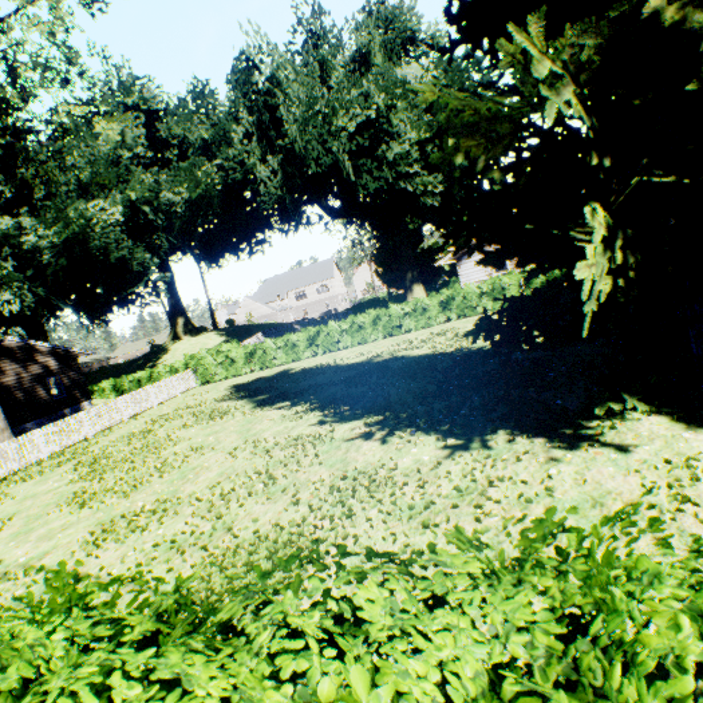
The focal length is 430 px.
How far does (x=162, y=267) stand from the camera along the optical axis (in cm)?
5238

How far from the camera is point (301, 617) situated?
5.24ft

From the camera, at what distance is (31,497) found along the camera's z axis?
40.5ft

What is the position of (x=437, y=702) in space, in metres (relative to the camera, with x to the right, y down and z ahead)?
(0.20, 0.85, 1.05)

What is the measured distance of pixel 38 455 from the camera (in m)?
17.3

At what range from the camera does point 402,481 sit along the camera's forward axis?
697 centimetres

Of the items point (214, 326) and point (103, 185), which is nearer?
point (103, 185)

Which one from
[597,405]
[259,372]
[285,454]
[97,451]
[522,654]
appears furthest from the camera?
[259,372]

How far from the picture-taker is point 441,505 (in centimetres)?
594

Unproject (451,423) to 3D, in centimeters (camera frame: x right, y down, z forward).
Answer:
(205, 149, 895)

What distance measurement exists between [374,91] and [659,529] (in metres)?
30.1

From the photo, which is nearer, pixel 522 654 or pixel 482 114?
pixel 522 654

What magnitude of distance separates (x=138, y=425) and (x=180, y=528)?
1448 cm

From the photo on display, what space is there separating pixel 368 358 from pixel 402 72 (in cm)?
2198

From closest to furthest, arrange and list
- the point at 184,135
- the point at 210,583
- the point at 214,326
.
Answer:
the point at 210,583, the point at 184,135, the point at 214,326

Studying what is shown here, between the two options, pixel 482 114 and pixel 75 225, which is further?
pixel 75 225

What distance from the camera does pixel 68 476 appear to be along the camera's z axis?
1374cm

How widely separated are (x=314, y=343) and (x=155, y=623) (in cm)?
2557

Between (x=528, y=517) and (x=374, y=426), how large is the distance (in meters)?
5.23

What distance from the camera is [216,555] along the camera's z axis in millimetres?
6198

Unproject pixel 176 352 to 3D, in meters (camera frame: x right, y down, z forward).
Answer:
(-20.71, 0.16, 49.35)

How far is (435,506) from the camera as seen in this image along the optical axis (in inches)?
234

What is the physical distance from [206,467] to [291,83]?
95.8 ft
